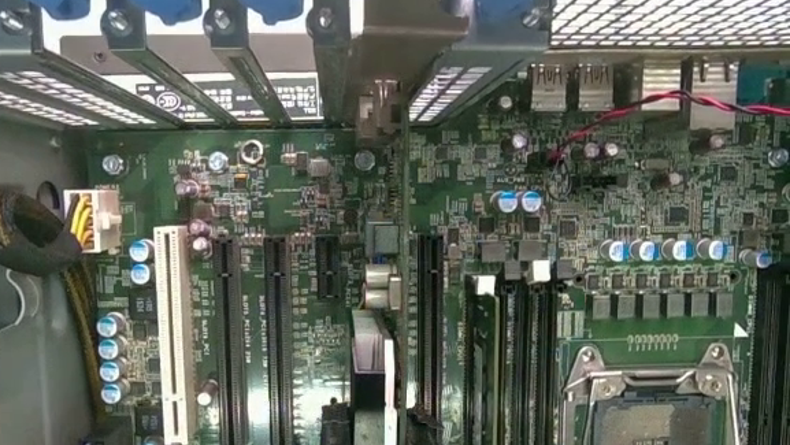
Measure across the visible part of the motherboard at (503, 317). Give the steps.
Actual span ≈ 27.0 cm
Opposite edges: (103, 338), (754, 304)
Span in the image = √((754 − 103)² + (338 − 304)²) = 652 px
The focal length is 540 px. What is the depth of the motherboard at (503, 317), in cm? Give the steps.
Distance = focal length × actual span / span in the image = 540 × 27.0 / 652 = 22.4 cm
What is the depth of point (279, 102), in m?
0.17
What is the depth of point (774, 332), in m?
0.22
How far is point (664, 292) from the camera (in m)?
0.22
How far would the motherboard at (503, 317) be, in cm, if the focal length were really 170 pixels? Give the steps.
Distance = focal length × actual span / span in the image = 170 × 27.0 / 652 = 7.0 cm
